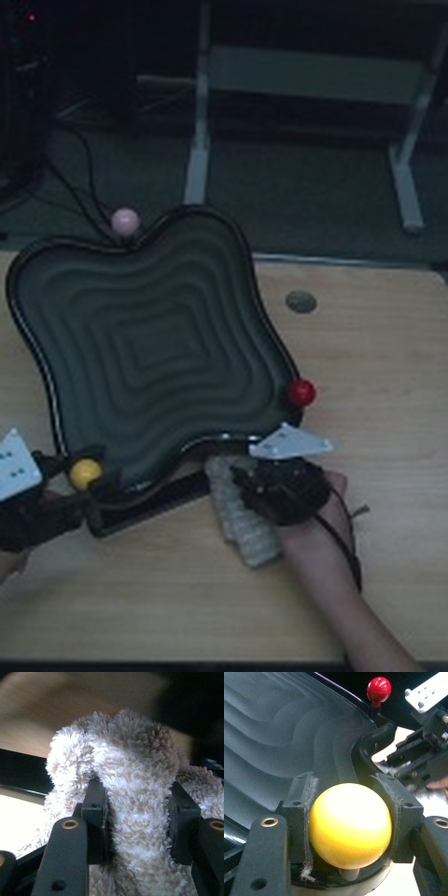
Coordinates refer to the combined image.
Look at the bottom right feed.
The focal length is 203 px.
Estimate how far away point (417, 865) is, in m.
0.07
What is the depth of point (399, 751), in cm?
26.8
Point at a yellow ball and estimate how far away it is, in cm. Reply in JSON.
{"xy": [350, 825], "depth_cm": 7.6}
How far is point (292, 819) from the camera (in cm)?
7.7
